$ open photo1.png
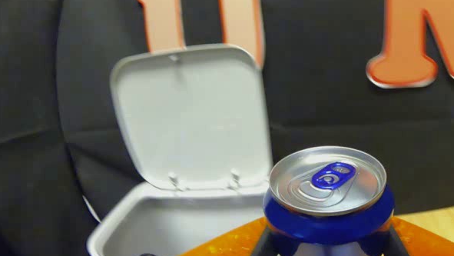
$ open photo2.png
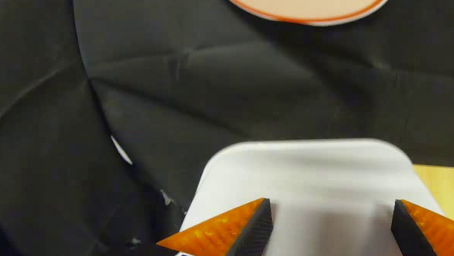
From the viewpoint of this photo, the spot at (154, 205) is 76.9 cm away.
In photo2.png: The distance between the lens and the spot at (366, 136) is 39.8 cm.
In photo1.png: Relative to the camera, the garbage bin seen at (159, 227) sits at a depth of 39.0 cm.
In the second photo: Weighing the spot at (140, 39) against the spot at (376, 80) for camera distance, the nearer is the spot at (376, 80).
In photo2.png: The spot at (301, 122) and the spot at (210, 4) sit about 28.1 cm from each other.
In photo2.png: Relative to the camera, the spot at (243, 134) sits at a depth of 53.6 cm.
